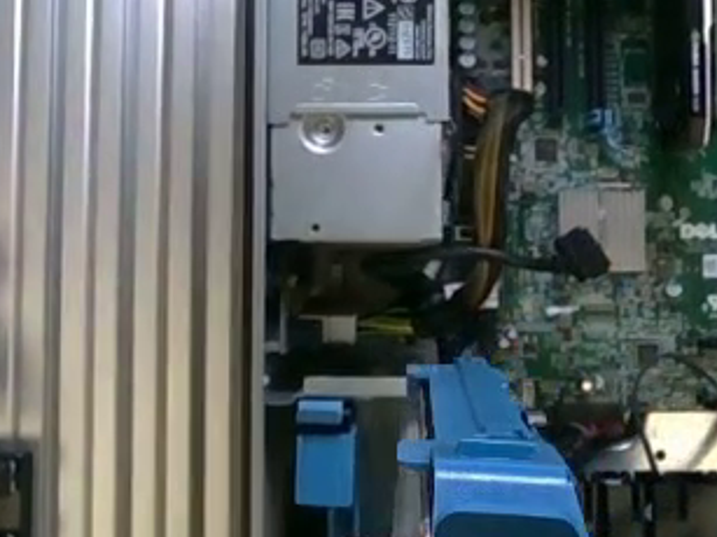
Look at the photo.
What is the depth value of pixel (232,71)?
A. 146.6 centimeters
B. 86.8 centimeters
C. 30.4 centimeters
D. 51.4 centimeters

D.

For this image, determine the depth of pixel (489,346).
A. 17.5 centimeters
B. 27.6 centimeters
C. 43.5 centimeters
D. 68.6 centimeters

C.

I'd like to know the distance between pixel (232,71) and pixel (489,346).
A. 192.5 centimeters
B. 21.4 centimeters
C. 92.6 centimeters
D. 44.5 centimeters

B.

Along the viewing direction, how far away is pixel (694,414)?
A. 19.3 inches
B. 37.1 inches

A.

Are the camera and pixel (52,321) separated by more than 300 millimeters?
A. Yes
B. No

A.

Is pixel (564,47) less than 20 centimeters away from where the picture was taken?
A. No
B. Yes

A.

